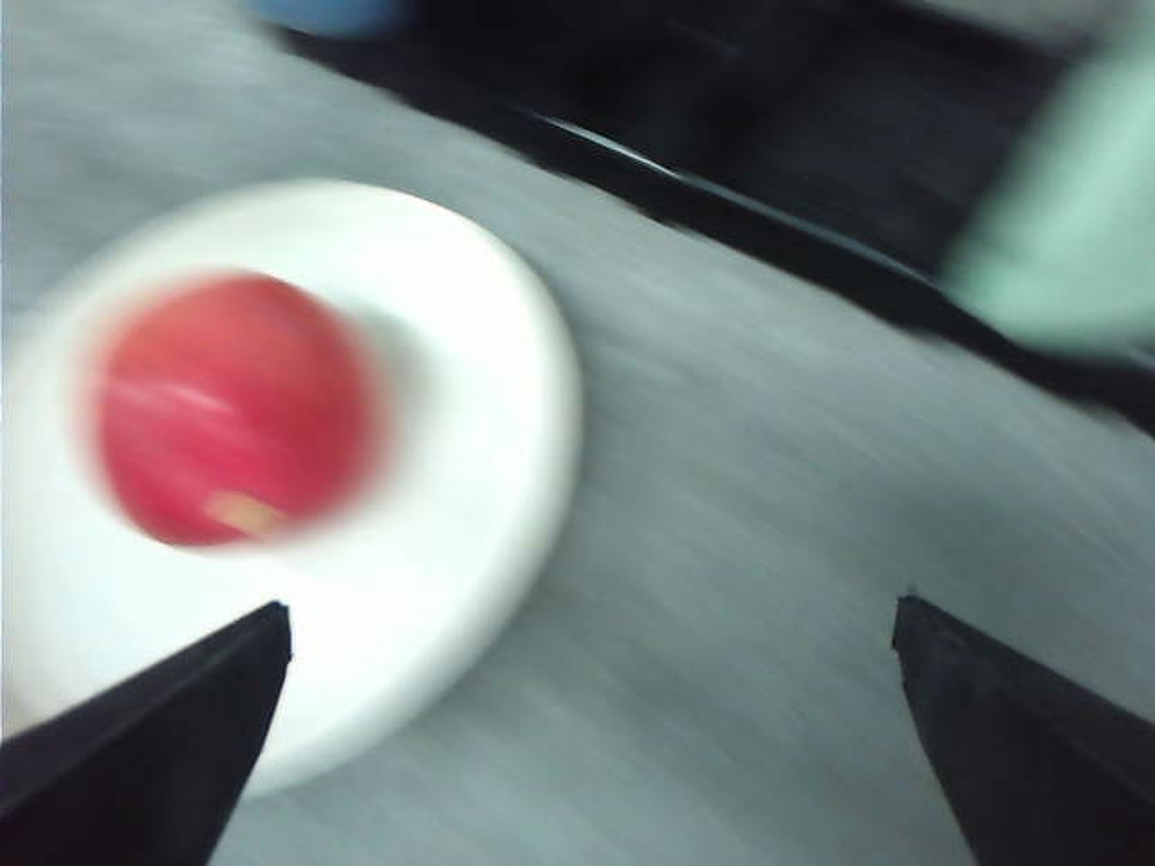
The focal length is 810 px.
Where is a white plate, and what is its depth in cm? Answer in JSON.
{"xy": [399, 590], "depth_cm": 24.1}
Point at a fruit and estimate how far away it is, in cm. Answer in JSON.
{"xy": [239, 414], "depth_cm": 20.0}
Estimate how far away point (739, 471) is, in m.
0.241
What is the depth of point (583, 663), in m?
0.225
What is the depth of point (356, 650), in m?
0.232
